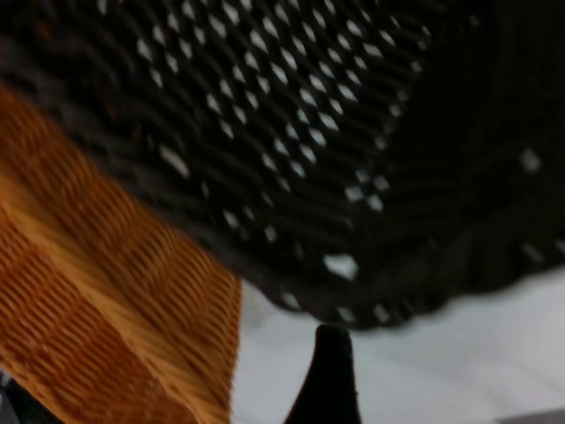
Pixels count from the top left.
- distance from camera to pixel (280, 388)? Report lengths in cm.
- 44.1 cm.
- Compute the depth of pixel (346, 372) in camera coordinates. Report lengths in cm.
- 10.3 cm.
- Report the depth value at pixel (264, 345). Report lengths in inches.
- 16.0 in.
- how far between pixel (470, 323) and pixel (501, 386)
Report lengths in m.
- 0.051 m.
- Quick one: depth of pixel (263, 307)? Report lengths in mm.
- 369 mm.
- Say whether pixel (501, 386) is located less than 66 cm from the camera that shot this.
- Yes.
